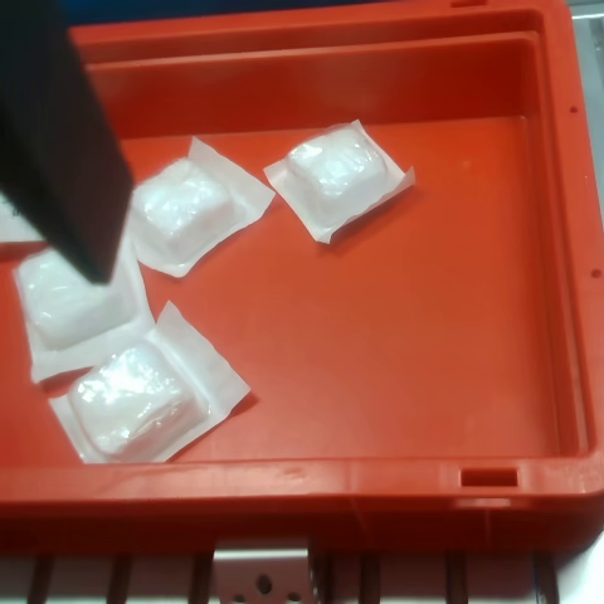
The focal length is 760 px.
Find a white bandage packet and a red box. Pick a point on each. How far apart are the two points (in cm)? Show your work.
White bandage packet: at (164, 390), depth ≈ 38.4 cm
Red box: at (429, 359), depth ≈ 41.1 cm
Difference across the image ≈ 13.4 cm
Depth difference = 41.1 − 38.4 = 2.7 cm
Distance = √(difference across the image² + depth difference²) = √(13.4² + 2.7²) = 13.7 cm
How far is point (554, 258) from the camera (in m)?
0.374
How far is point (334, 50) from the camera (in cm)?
46.2
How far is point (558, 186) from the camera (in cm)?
37.9
